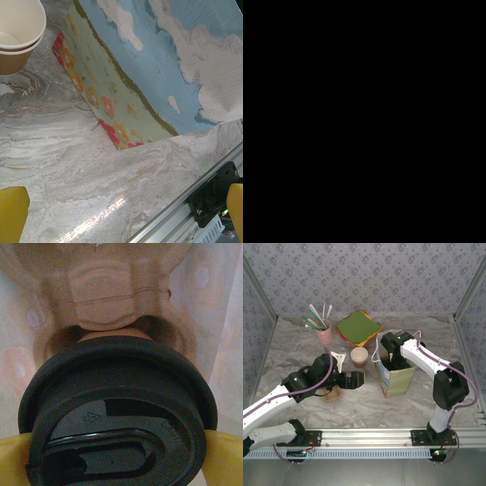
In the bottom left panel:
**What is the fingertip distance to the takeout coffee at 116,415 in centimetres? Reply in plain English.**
roughly 2.5 centimeters

